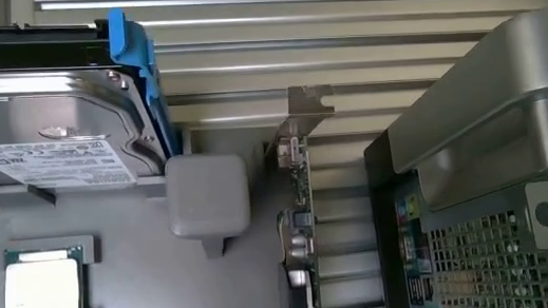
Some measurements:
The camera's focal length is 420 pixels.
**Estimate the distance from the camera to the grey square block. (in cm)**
14.2 centimetres

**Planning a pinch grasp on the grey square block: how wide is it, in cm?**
2.8 centimetres

